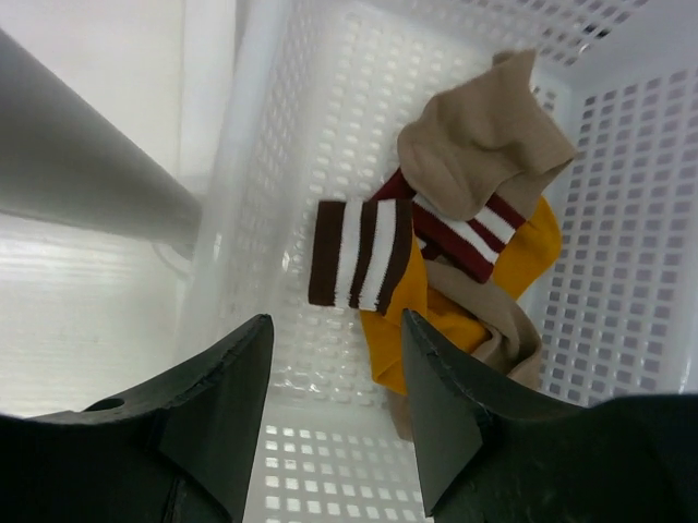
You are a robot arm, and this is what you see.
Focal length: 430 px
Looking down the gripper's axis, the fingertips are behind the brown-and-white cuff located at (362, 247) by 9 centimeters.
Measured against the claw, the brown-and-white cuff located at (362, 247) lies right.
